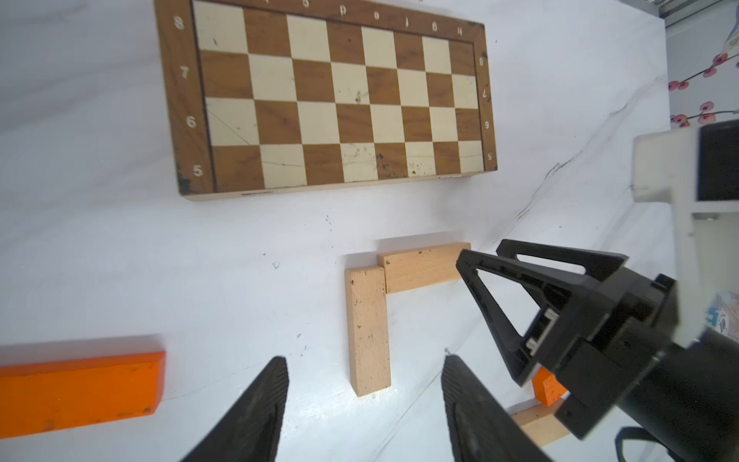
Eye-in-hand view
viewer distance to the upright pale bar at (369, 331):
197 mm.
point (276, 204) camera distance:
188 mm.
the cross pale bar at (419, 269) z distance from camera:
217 mm.
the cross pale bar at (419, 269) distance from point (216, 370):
161 mm.
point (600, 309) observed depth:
116 mm.
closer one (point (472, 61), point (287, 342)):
Point (287, 342).
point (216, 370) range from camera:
173 mm.
